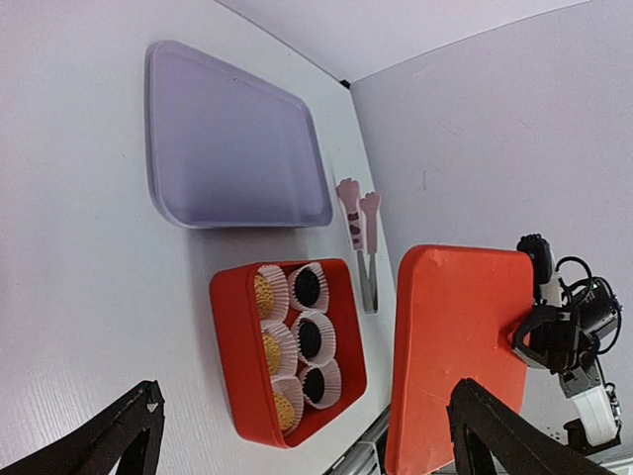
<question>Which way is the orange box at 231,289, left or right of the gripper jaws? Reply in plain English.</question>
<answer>Relative to the gripper, the orange box at 231,289 is on the left.</answer>
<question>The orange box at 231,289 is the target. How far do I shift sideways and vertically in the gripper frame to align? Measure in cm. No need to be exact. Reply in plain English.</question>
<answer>The sideways and vertical offset from the gripper's axis to the orange box at 231,289 is 7 centimeters left and 9 centimeters down.</answer>
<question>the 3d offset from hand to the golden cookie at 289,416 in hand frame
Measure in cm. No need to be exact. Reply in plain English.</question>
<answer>For the tool tip to get to the golden cookie at 289,416, move it 2 centimeters left, 23 centimeters down and 15 centimeters forward.</answer>
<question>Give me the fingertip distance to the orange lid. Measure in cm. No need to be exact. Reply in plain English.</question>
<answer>The gap from the gripper tips to the orange lid is around 19 centimeters.</answer>
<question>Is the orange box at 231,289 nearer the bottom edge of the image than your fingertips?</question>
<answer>No.</answer>
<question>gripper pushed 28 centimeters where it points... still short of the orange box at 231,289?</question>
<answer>no</answer>
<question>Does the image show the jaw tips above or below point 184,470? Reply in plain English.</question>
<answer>The jaw tips appear above point 184,470 in the image.</answer>
